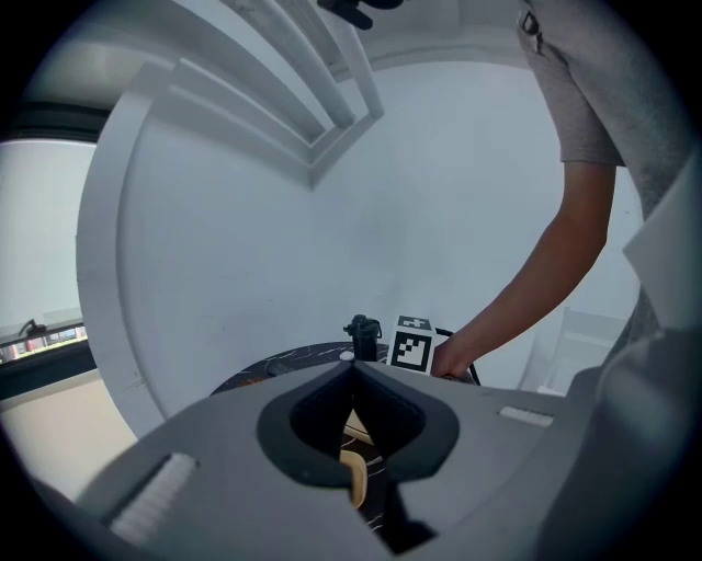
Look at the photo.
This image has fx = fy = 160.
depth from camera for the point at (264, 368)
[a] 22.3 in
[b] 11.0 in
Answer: a
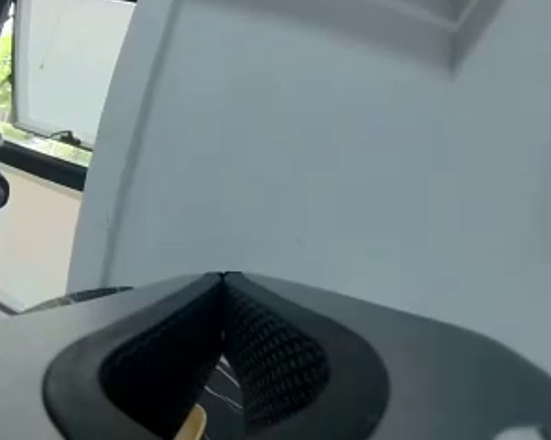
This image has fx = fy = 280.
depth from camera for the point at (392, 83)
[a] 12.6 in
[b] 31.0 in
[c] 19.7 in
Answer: b
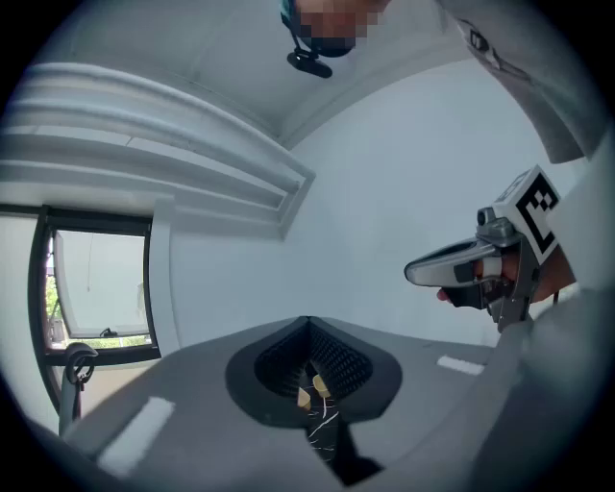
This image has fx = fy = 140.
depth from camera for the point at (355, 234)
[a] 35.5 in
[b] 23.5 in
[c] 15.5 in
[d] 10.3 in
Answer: a
